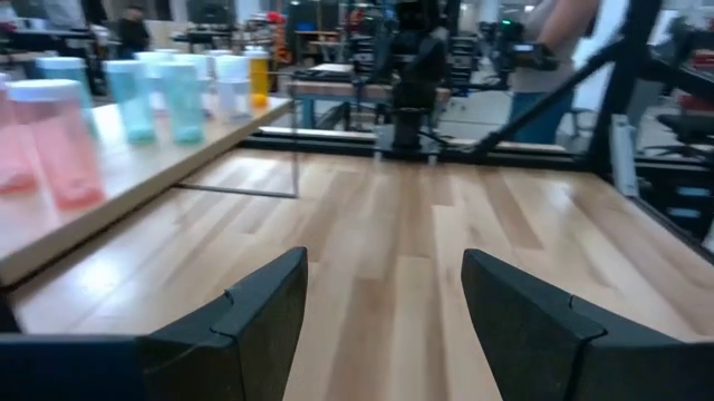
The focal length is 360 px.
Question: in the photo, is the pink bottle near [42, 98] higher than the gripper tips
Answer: yes

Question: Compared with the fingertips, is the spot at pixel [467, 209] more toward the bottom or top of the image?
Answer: top

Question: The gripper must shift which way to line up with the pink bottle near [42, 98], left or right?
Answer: left

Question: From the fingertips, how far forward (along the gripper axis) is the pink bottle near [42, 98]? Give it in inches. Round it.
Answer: 3 in

